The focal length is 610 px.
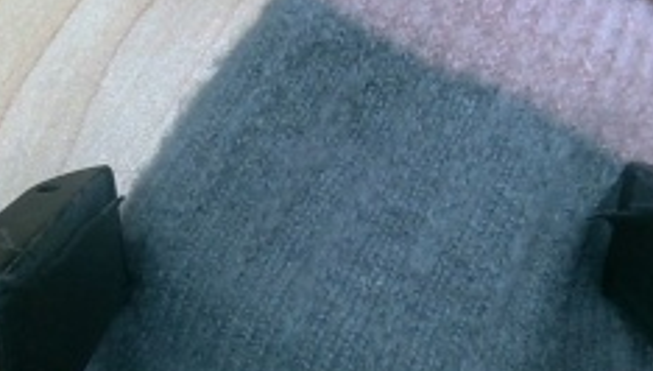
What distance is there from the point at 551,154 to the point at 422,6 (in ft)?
0.104

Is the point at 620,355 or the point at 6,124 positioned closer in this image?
the point at 620,355

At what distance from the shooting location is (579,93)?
0.314ft

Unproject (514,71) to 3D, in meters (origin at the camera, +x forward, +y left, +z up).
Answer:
(0.097, -0.030, 0.018)

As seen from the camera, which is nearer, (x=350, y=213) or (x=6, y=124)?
(x=350, y=213)

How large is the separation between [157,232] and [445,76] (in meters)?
0.050

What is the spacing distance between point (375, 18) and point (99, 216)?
54 mm

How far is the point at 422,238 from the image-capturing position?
0.085m

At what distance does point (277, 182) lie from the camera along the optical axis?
0.292 feet

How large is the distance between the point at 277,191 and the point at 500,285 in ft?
0.113

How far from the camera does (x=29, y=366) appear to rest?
0.212 feet

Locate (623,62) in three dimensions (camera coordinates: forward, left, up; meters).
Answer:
(0.094, -0.046, 0.019)

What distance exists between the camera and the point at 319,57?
0.314 ft

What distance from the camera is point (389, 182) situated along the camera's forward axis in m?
0.087

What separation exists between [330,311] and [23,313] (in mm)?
38

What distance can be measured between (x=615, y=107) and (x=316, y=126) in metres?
0.047

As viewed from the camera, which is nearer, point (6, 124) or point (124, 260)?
point (124, 260)

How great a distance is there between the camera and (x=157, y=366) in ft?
0.284

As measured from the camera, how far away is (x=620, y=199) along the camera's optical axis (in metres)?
0.086

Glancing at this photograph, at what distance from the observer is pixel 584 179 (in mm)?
87

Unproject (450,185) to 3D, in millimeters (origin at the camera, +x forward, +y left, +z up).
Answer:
(85, -17, 0)
